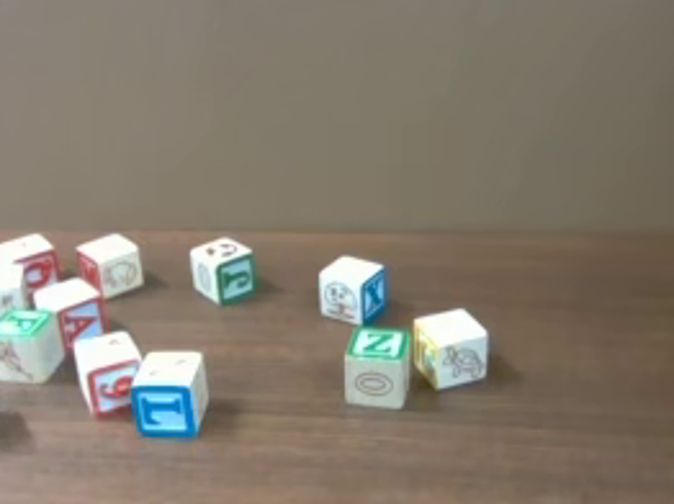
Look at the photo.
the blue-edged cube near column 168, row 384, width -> Roughly 3.6 cm.
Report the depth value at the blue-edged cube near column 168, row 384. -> Roughly 40.9 cm.
